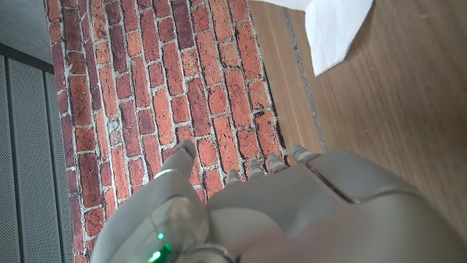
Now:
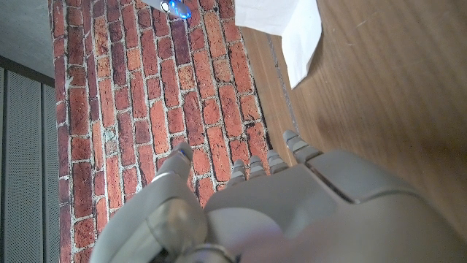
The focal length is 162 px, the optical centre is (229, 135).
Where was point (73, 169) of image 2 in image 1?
[79, 160]
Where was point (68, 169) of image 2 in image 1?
[74, 161]
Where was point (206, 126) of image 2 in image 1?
[213, 115]
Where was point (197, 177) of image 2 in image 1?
[204, 169]
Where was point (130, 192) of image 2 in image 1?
[137, 183]
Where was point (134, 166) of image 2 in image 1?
[139, 157]
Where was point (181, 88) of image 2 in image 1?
[185, 75]
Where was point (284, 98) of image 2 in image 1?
[303, 86]
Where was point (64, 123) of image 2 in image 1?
[67, 114]
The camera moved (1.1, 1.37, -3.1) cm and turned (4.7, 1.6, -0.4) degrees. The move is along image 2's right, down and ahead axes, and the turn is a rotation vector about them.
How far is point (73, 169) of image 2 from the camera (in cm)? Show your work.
Match in image 1: (79, 160)
Lens distortion: small
With the camera's turn undone = (79, 160) rotated by (-4.7, -1.6, 0.4) degrees = (68, 174)
Parallax in x = 68 - 73 = -5 px, too small to triangulate
Estimated depth: about 61.9 cm
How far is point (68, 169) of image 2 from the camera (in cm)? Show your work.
Match in image 1: (74, 161)
Lens distortion: small
With the camera's turn undone = (74, 161) rotated by (-4.7, -1.6, 0.4) degrees = (62, 175)
Parallax in x = 62 - 68 = -6 px, too small to triangulate
Estimated depth: about 61.6 cm
